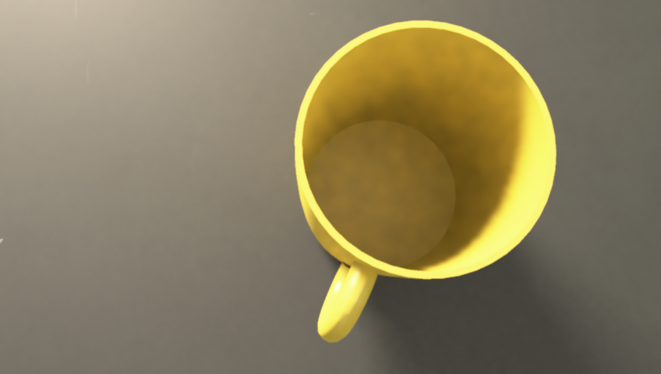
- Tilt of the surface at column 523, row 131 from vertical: 1°
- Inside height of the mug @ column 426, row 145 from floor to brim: 11 cm
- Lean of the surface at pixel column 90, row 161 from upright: 90°
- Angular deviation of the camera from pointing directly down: 9°
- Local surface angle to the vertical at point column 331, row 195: 90°
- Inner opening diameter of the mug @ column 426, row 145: 8 cm
